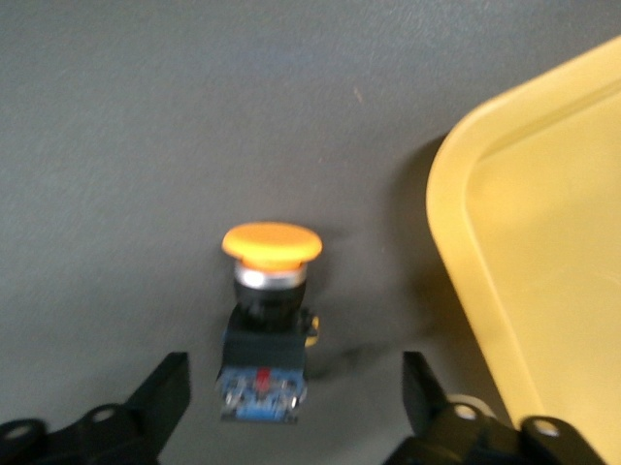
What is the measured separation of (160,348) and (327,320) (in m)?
0.080

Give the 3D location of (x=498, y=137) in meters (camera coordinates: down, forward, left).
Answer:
(-0.036, 0.140, -0.069)

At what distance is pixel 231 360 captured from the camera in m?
0.148

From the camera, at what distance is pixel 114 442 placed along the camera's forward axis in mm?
88

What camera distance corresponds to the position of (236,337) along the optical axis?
14.7cm

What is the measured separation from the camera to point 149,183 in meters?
0.162

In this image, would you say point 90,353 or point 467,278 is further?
point 90,353

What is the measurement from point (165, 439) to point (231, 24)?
0.524 ft

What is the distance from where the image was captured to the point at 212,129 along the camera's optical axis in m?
0.160

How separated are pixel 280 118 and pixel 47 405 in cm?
17.4

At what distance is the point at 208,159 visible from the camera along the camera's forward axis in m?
0.162

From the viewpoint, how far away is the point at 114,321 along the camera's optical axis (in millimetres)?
172

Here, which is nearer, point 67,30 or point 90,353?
point 67,30

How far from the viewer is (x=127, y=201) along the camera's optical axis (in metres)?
0.163

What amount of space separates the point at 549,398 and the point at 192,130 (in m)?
0.219

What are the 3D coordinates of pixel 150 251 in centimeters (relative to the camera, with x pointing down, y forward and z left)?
(0.8, 16.7, 7.3)

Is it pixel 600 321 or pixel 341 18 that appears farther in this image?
pixel 600 321

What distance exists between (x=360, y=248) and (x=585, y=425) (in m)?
0.156

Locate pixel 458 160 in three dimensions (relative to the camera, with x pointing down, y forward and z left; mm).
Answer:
(-27, 139, -54)

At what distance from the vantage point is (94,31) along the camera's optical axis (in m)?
0.150

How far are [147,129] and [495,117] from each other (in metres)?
0.139
